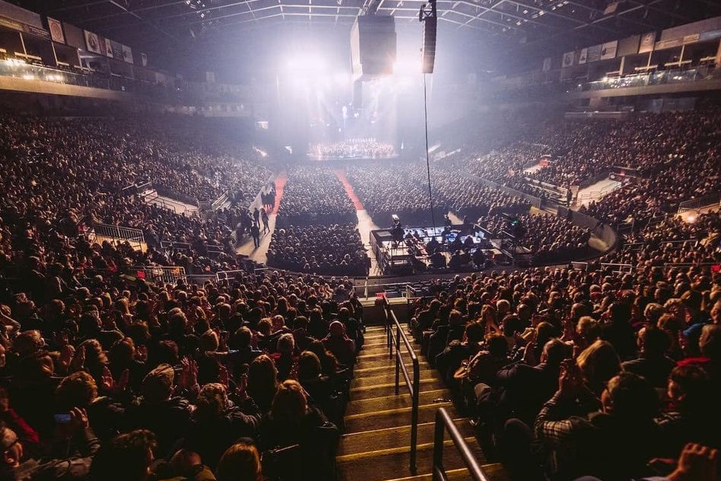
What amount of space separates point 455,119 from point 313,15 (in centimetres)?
2585

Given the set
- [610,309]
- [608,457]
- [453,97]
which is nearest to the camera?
[608,457]

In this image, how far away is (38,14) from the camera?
2113cm

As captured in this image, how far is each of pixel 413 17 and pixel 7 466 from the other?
39.1 meters

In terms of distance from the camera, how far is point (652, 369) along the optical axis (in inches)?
122

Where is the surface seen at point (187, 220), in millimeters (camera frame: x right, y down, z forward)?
(-7845, -925, 18089)

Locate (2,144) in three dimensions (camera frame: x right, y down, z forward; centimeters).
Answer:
(-1459, -391, 1644)

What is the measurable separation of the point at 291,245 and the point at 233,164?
23201 mm

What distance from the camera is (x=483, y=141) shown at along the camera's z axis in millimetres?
45095

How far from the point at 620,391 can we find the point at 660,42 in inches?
1326

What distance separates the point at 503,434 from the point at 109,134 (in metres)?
29.0

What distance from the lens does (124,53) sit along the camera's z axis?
1226 inches

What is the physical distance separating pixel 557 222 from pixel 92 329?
56.3ft

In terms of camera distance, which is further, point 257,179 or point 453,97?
point 453,97

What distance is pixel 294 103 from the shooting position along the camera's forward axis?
1966 inches

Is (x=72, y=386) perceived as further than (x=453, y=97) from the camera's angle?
No

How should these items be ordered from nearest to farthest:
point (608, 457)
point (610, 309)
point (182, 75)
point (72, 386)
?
point (608, 457), point (72, 386), point (610, 309), point (182, 75)

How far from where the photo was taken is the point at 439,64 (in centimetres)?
4918

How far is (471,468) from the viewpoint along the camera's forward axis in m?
1.76

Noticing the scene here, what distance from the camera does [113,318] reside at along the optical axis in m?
5.84

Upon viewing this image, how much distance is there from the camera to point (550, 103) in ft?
125

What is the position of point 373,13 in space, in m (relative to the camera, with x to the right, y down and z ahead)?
(0.94, -15.23, 26.17)

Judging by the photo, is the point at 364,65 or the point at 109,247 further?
the point at 364,65
